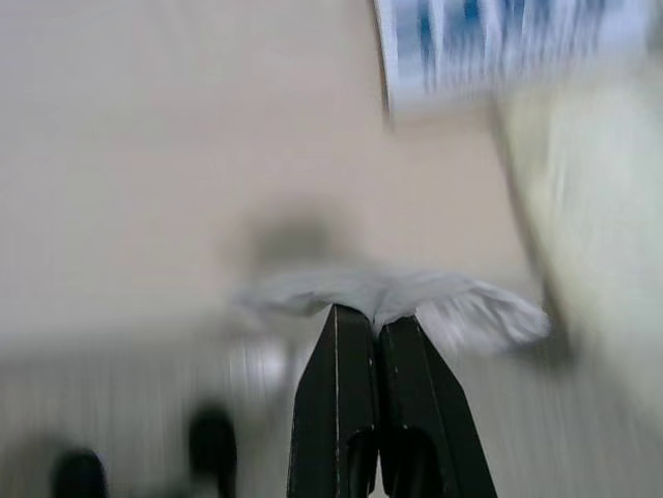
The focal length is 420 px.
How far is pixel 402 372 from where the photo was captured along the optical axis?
7.4 cm

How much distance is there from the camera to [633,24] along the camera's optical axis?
250 mm

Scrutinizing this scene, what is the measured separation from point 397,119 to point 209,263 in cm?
15.6

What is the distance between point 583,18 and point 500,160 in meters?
0.095

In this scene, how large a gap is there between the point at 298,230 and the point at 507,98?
0.521 feet

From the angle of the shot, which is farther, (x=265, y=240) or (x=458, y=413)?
(x=265, y=240)

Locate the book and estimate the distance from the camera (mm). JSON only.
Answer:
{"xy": [509, 42], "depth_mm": 266}

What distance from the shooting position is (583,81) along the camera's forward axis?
10.26 inches

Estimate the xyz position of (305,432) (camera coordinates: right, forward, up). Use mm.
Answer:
(-4, 64, -29)

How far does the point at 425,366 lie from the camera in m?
0.076

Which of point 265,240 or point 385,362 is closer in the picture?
point 385,362

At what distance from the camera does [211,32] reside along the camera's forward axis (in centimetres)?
29.1

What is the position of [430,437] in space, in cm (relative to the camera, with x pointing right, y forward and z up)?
(1.5, 6.4, -3.0)

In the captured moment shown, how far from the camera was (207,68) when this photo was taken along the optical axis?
28.7 cm

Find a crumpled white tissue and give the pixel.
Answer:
[465,307]

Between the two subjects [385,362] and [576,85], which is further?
[576,85]

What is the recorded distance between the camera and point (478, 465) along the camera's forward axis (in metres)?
0.062

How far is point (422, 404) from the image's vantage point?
0.070 metres

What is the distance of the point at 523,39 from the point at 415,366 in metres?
0.263
